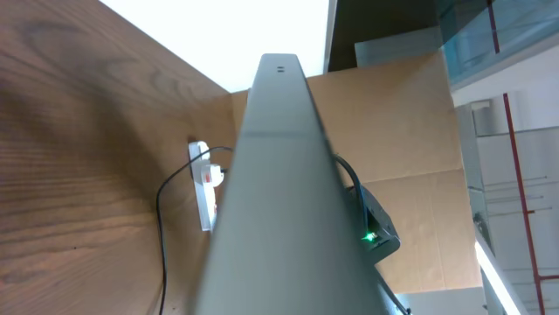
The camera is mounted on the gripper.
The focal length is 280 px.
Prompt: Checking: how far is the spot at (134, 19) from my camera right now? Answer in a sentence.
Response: In this image, the depth of the spot at (134, 19) is roughly 19.9 inches.

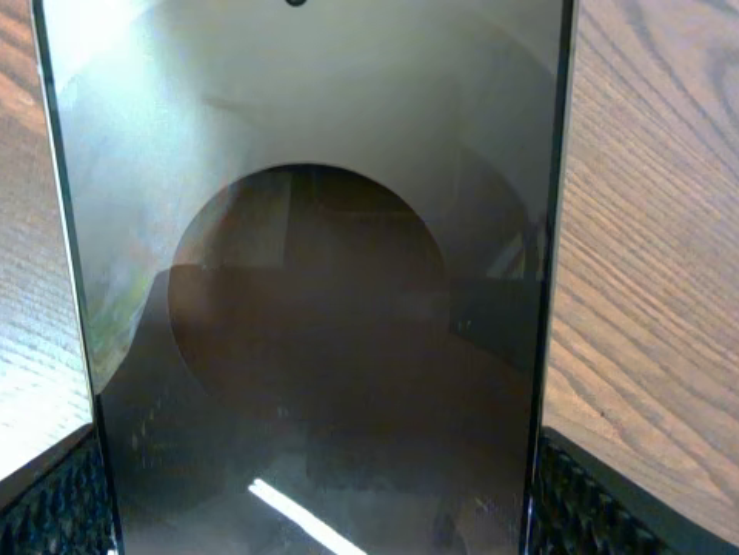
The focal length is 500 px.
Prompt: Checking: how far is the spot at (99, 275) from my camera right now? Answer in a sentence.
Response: In this image, the depth of the spot at (99, 275) is roughly 2.9 inches.

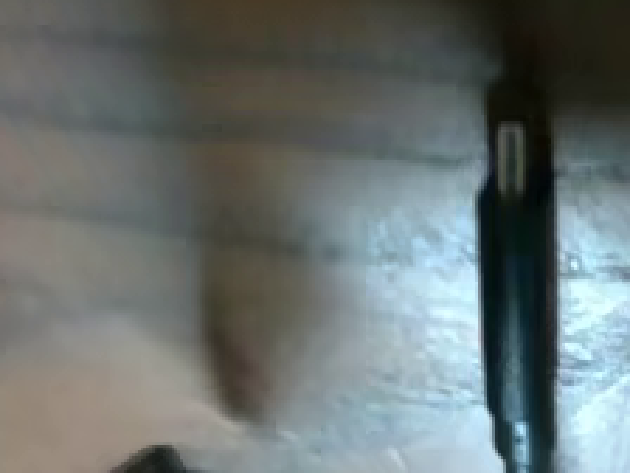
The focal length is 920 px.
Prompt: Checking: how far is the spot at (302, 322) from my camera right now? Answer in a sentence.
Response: In this image, the depth of the spot at (302, 322) is roughly 4.1 inches.

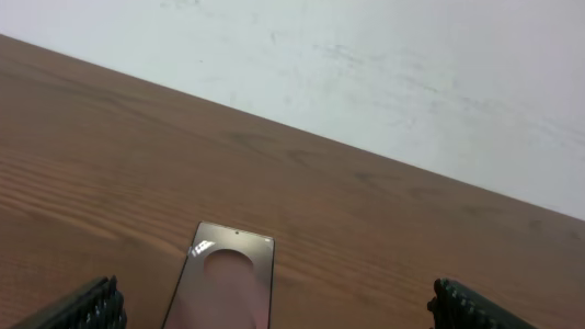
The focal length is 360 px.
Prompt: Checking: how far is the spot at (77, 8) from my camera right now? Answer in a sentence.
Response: In this image, the depth of the spot at (77, 8) is roughly 20.6 inches.

